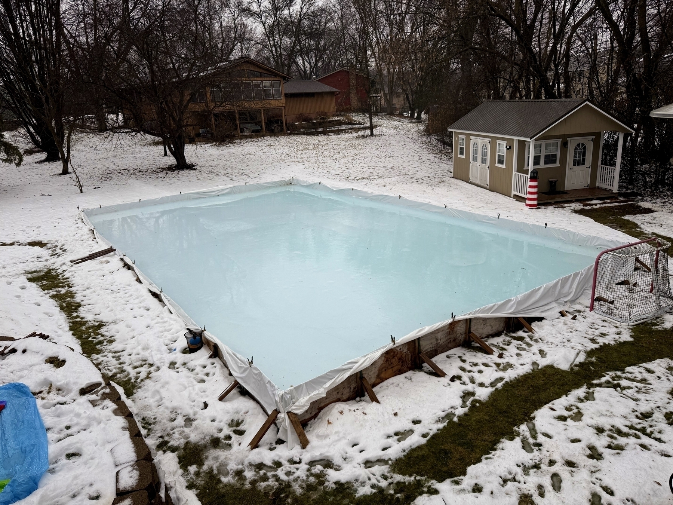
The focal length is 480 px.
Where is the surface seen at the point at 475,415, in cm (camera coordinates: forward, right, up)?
(539, 157, -184)

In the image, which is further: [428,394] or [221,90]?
[221,90]

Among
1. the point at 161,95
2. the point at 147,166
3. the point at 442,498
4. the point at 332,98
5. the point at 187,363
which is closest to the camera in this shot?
the point at 442,498

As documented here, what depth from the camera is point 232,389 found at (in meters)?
5.86

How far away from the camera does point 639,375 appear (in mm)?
6012

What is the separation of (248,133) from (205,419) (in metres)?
28.6

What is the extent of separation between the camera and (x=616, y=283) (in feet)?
27.5

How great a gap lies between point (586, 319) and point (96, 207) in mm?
14388

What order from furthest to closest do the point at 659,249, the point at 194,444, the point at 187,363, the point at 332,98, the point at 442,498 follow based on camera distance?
the point at 332,98, the point at 659,249, the point at 187,363, the point at 194,444, the point at 442,498

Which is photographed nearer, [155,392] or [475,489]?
[475,489]

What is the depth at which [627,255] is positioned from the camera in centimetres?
731

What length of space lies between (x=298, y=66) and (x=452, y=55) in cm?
3780

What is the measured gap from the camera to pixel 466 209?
13.4 meters

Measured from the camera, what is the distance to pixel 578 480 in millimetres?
4395

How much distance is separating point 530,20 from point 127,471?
20876 mm

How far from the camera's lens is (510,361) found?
6430 mm

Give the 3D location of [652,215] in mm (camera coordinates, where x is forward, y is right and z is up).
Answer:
(12406, 8201, 966)

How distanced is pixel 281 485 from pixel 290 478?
0.37ft

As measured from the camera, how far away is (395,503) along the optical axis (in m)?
4.29

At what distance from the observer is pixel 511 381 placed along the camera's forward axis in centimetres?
600

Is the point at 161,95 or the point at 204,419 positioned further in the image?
the point at 161,95

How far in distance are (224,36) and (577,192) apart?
20138 mm

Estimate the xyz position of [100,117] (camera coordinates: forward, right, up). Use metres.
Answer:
(19.52, -9.66, 5.51)
